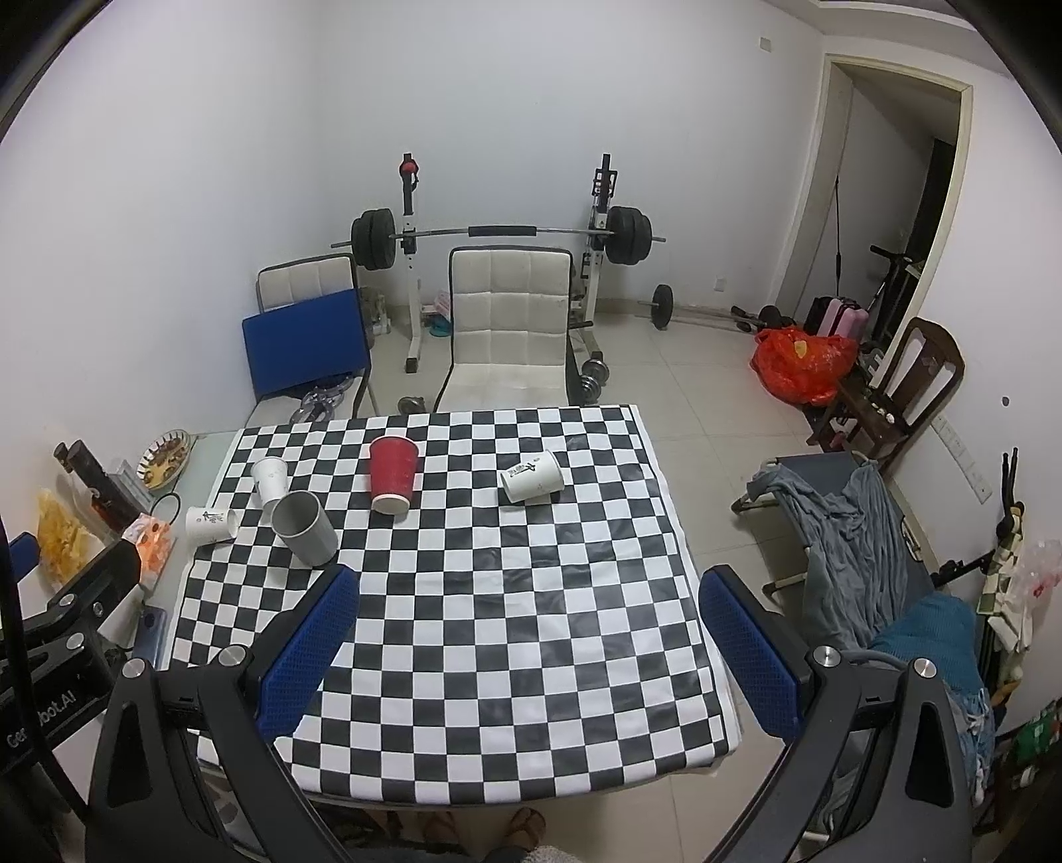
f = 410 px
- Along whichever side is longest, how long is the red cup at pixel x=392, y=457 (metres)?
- 0.142 metres.
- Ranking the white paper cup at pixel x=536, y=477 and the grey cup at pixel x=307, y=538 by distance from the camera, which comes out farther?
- The white paper cup.
